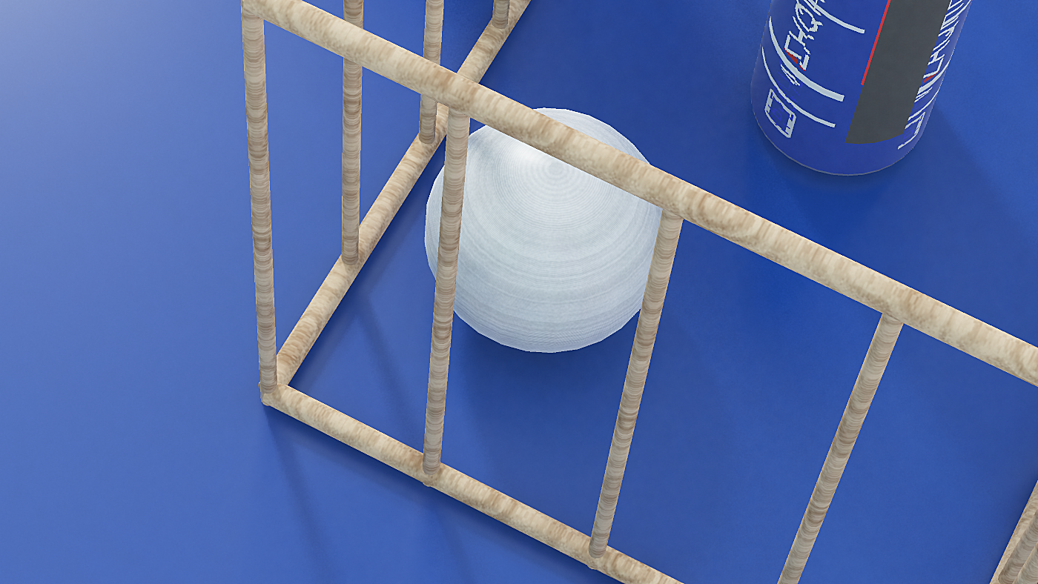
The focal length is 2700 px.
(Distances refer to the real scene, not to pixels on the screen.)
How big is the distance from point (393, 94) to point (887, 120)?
0.145 m

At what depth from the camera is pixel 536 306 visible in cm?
71.0

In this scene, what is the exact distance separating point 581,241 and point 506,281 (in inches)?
0.88

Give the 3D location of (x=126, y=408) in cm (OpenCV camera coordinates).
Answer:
(-10.8, 3.2, 74.0)

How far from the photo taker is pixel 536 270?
705 mm

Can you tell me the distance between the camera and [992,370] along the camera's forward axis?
0.762 metres

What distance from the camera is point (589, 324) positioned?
2.355 feet

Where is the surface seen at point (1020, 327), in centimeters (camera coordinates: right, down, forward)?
(14.3, 1.0, 76.9)

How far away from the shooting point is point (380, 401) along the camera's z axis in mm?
746

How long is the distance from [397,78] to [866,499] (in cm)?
23.8

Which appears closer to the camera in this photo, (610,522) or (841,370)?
(610,522)

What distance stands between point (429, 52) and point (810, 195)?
4.97 inches

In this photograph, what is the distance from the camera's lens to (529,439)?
2.438ft

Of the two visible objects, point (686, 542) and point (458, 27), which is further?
point (458, 27)

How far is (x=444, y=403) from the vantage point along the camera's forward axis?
69.1 centimetres

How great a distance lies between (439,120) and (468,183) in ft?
0.234

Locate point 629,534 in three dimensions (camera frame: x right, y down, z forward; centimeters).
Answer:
(3.0, 6.6, 73.2)

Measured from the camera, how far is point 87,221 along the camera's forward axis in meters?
0.767

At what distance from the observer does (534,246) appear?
0.703 metres

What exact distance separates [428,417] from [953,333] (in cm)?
19.4
